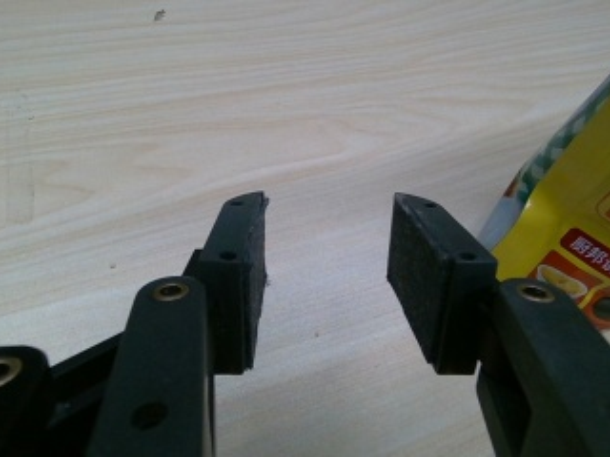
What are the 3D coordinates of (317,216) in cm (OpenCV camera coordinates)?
(0.5, -0.5, 17.7)

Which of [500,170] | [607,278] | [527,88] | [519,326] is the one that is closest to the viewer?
[519,326]

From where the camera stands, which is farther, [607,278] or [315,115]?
[315,115]

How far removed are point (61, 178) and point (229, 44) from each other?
0.13 meters

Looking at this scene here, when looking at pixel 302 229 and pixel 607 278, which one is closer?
pixel 607 278

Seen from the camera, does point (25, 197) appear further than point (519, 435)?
Yes

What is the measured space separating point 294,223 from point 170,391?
124 millimetres

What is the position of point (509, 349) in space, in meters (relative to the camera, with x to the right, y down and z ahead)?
(0.033, 0.020, 0.068)

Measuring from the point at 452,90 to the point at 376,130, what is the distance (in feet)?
0.22

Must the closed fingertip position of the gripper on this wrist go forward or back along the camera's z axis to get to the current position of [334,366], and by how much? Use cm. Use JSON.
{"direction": "forward", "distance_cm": 2.7}

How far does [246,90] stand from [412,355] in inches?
6.30

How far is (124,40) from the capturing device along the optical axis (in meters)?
0.24

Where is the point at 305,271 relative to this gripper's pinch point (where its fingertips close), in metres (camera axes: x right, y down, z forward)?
(-0.008, 0.014, 0.048)

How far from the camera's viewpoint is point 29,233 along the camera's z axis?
0.16 m

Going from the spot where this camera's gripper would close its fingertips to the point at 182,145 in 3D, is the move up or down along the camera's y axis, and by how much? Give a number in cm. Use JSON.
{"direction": "up", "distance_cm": 4.1}

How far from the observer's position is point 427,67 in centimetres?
25.7

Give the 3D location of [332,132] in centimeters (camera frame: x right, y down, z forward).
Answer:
(1.4, -4.9, 21.1)

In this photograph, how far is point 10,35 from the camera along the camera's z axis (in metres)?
0.23

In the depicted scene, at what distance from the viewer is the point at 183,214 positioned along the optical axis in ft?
0.56

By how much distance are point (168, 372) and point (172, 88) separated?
0.647ft

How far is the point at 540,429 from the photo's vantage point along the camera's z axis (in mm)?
57

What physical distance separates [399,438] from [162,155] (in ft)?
0.49

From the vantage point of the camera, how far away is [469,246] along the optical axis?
8.2 centimetres

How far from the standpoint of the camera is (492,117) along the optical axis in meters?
0.23

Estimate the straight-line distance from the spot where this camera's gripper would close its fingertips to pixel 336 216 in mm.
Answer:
67

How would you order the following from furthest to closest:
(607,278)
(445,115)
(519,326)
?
(445,115)
(607,278)
(519,326)

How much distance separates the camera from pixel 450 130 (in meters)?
0.22
